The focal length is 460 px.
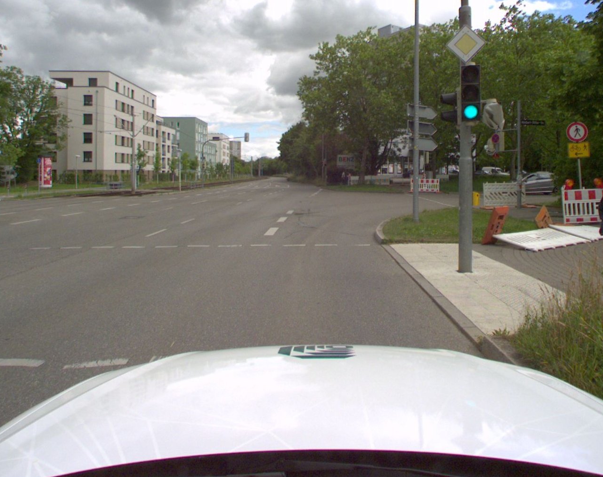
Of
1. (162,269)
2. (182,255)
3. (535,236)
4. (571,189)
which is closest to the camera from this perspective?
(162,269)

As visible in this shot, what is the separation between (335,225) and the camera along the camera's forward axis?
534 inches

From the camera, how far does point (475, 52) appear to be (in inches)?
255

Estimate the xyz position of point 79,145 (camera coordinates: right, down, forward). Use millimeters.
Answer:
(-34098, -14143, 69778)

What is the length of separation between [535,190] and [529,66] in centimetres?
833

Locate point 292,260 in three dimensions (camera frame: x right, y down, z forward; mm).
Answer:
(-168, 371, 8386)

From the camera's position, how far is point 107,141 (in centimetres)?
7105

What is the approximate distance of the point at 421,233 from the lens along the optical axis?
10520 mm

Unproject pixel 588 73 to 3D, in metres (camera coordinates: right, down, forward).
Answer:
(9.16, -5.16, 13.85)

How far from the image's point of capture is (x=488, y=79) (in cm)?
3155

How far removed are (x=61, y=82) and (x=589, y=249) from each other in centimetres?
8456

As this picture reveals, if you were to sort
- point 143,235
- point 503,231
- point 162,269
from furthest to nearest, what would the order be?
point 143,235 > point 503,231 > point 162,269

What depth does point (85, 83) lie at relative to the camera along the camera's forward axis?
70.0 meters

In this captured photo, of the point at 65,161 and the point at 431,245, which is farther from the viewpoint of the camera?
the point at 65,161

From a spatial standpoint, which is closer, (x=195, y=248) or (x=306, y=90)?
(x=195, y=248)

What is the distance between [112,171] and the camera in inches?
2902

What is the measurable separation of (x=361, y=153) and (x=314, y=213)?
35029mm

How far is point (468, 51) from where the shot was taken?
6.47 m

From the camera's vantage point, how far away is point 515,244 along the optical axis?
9452 millimetres

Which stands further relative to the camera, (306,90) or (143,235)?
(306,90)

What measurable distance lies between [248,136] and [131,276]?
4588 centimetres

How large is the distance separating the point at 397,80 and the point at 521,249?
1638 inches

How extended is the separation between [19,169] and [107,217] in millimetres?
53850
